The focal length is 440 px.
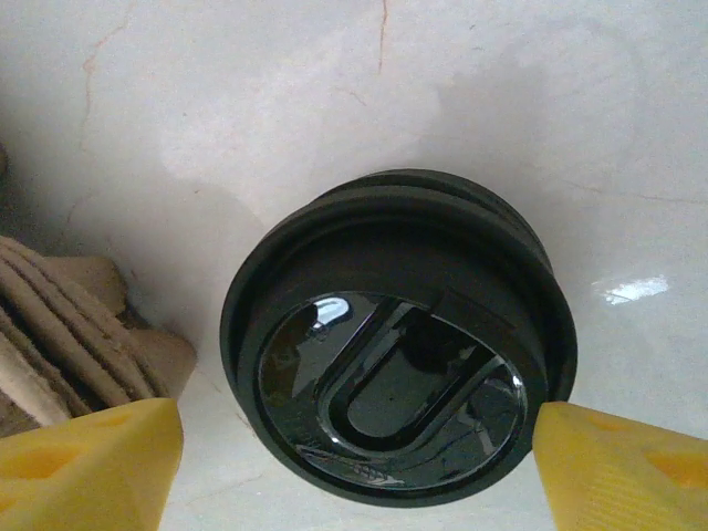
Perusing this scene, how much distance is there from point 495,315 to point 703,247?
0.074m

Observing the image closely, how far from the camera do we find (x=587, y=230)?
4.79 inches

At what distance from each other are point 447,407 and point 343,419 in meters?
0.026

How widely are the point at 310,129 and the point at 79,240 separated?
110mm

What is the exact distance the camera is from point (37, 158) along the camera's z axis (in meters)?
0.167

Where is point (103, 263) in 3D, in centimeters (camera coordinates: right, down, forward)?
(-9.6, -0.1, 16.7)

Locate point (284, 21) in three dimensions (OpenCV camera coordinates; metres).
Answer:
(-0.020, -0.071, 0.126)

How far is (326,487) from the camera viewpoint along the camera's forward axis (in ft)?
0.398

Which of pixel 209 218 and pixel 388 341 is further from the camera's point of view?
pixel 209 218

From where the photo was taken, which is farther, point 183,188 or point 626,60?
point 183,188

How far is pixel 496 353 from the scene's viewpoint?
0.087 m

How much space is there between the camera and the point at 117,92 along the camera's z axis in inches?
5.84

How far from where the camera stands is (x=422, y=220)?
3.85 inches

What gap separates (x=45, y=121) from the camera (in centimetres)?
16.0

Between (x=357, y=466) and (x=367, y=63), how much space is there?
11.1cm

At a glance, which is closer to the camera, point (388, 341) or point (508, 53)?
point (388, 341)

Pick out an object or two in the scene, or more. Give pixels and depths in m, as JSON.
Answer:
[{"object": "round black plastic lid", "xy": [398, 332], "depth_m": 0.091}]

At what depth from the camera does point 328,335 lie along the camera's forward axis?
0.096 meters
